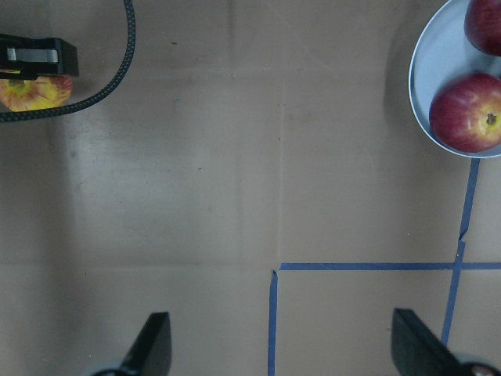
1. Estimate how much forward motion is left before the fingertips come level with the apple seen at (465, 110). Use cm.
Close to 19.7 centimeters.
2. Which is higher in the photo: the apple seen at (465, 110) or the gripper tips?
In the photo, the apple seen at (465, 110) appears higher than the gripper tips.
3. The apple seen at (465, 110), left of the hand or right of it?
Right, that's it.
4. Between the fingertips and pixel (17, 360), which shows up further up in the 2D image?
In the 2D image, the fingertips appear further up.
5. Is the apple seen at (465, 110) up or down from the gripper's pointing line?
The gripper should go up.
